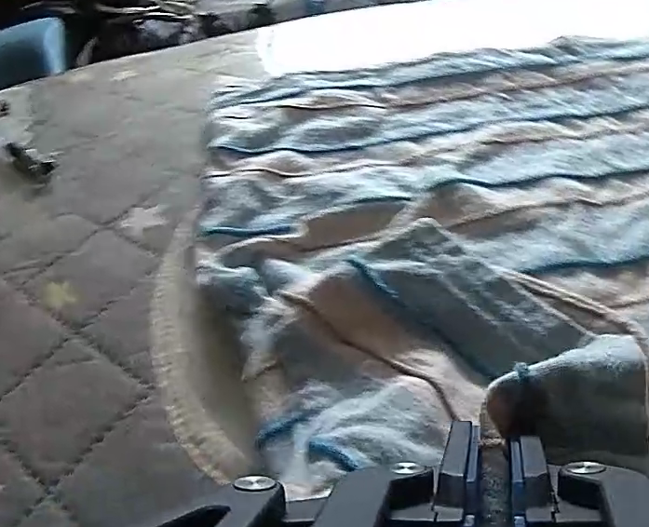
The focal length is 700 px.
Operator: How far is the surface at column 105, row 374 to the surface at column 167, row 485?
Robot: 61 millimetres
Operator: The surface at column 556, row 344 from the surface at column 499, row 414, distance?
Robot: 47 millimetres
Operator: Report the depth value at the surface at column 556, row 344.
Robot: 197 millimetres
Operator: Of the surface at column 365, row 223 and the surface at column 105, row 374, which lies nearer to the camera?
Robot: the surface at column 105, row 374
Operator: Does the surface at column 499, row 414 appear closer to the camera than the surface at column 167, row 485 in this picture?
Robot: yes
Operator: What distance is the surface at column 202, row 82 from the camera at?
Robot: 475 millimetres
